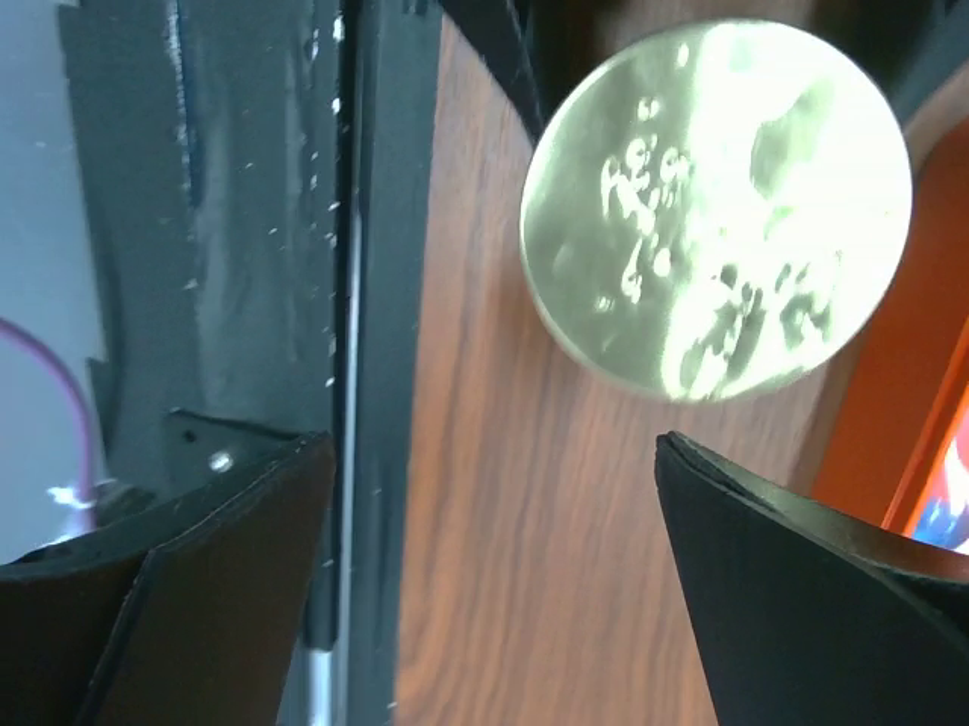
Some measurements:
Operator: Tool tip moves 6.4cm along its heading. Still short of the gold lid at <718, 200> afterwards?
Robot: No.
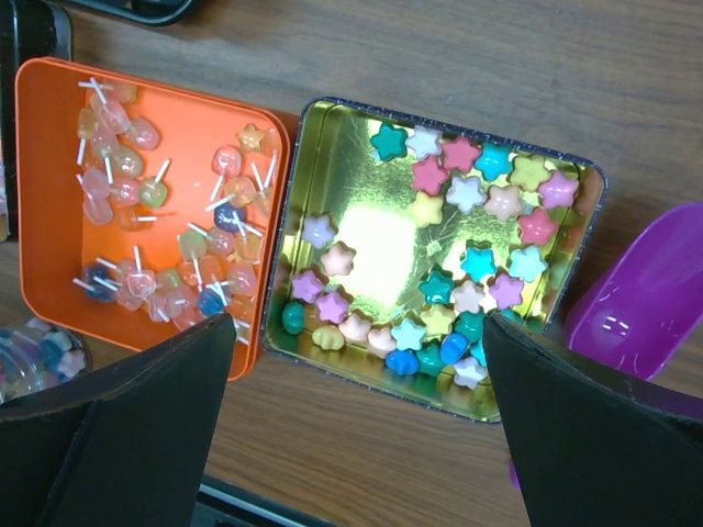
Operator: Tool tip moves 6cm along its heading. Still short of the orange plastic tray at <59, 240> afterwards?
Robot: Yes.
